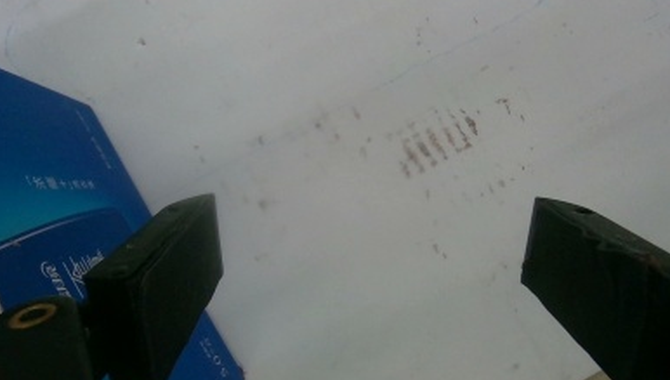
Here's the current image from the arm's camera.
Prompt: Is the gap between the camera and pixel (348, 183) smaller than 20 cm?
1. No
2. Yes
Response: 1

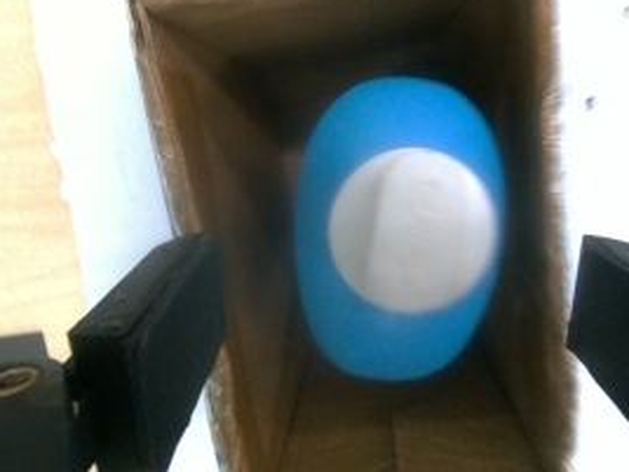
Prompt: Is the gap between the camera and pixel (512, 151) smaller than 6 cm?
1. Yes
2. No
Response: 2

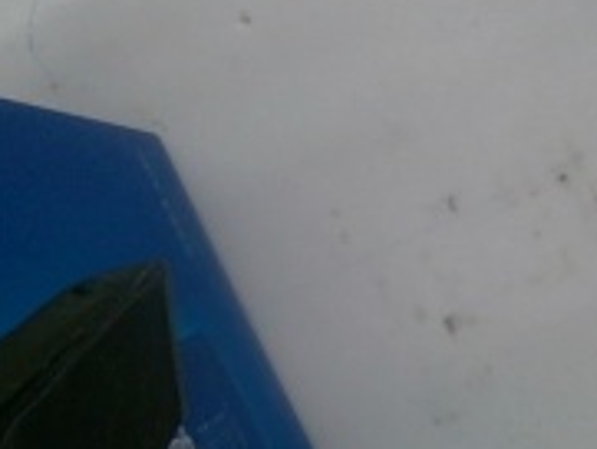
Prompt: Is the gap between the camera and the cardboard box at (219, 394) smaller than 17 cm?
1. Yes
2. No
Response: 2

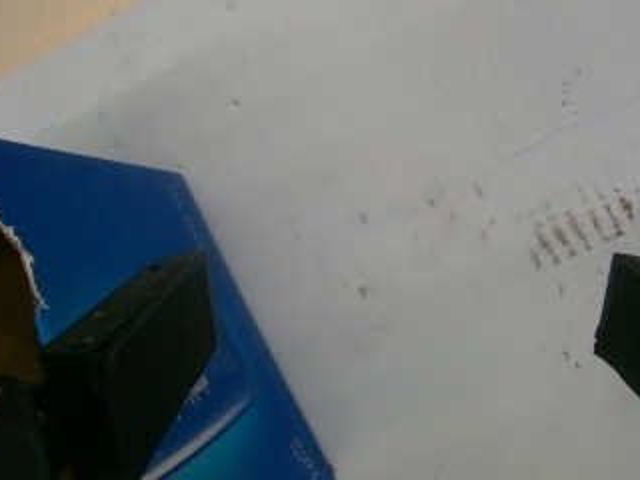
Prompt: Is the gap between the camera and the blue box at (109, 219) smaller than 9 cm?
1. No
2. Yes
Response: 1

